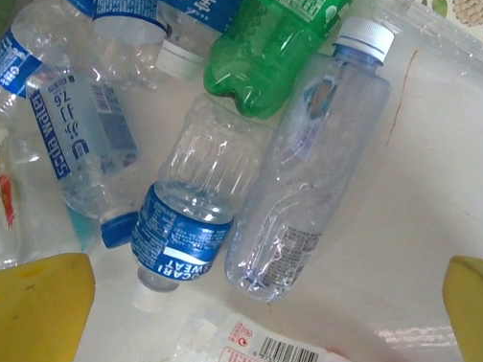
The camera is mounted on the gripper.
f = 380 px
Operator: Do you disagree or agree: the gripper isn't to the right of the blue-labelled bottle at pixel (189, 206) in the wrist camera image.
Robot: Disagree
Operator: If the white-capped bottle at pixel (313, 158) got shoved toward the blue-labelled bottle at pixel (189, 206), would it move to the right from the camera's view?
Robot: No
Operator: Turn the image a quarter turn counterclockwise. Which of the white-capped bottle at pixel (313, 158) or the clamshell pack at pixel (481, 5) would then be further left?
Robot: The clamshell pack
Operator: To slide the clamshell pack at pixel (481, 5) away from the white-capped bottle at pixel (313, 158), which way do I push it, left or right, from the camera's view?
Robot: Right
